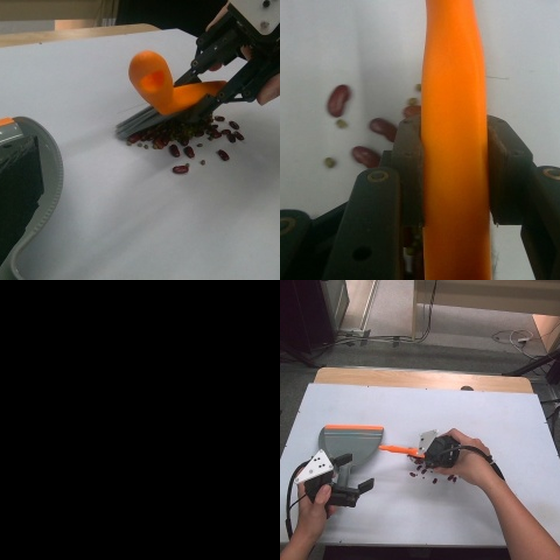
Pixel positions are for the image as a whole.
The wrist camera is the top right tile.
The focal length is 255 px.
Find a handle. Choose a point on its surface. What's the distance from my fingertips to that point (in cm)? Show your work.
Where the fingertips would meet: pixel (452, 154), depth ≈ 11.2 cm
Handle: pixel (454, 75), depth ≈ 7.6 cm
Ahead = object depth − fingertip depth = 7.6 − 11.2 = -3.6 cm
Right of the fingertips ≈ -0.2 cm
Down from the fingertips ≈ -2.6 cm
Distance = √(ahead² + right² + down²) = √((-3.6)² + (-0.2)² + (-2.6)²) = 4.4 cm
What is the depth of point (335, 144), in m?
0.13
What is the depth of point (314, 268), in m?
0.06
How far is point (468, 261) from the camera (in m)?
0.08
